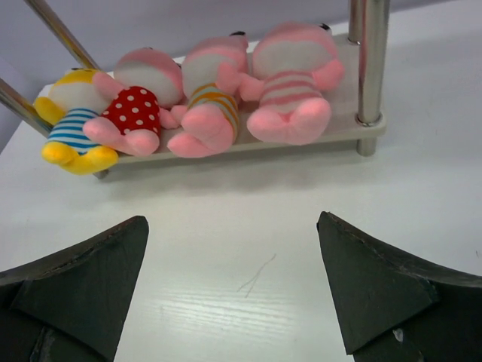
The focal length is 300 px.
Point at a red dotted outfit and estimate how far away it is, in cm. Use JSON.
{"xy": [132, 111], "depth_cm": 41.0}
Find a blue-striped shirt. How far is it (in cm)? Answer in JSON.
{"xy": [68, 132], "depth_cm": 41.5}
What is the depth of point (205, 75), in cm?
38.0
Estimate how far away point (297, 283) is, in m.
0.35
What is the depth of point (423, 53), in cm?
47.7
